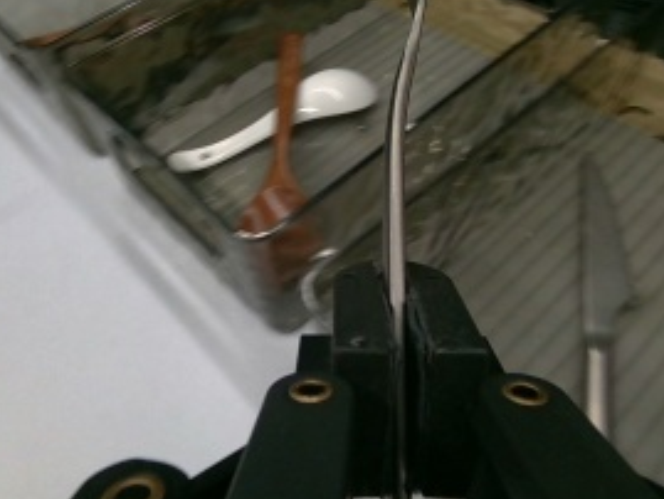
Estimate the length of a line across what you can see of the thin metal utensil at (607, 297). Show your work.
Real size: about 2.2 cm
Edges: (581, 297), (630, 297)
Size in pixels = 630 - 581 = 49 px
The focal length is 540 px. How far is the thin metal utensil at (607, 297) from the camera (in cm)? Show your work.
Distance from the camera = focal length * real size / size in pixels = 540 * 2.2 / 49 = 24.2 cm
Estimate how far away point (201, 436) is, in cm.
23.0
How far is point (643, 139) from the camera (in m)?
0.31
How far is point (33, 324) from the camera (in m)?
0.27
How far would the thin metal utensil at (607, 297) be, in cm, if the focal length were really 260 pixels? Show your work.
Distance from the camera = focal length * real size / size in pixels = 260 * 2.2 / 49 = 11.7 cm
